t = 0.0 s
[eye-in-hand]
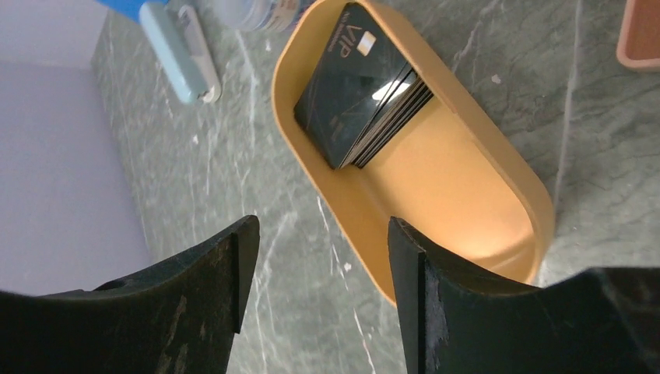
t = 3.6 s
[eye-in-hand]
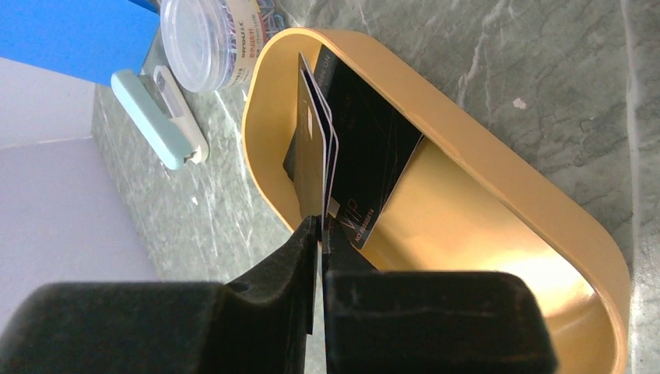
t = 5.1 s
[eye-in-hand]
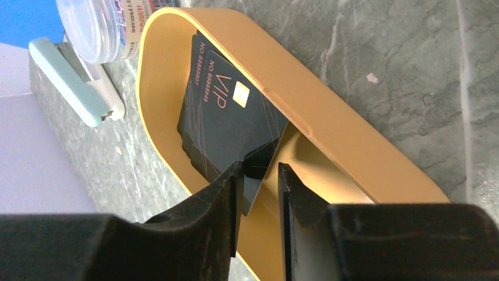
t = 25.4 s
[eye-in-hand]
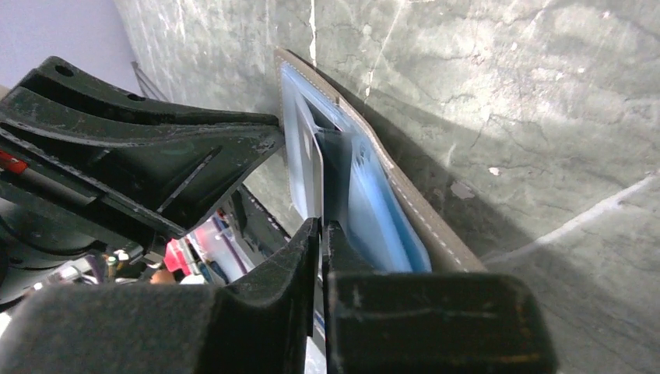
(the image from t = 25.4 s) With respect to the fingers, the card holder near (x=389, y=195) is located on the right.
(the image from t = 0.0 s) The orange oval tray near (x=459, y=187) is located 9.4cm from the end effector's fingertips.
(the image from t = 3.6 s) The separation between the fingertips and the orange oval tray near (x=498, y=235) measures 7.9cm.
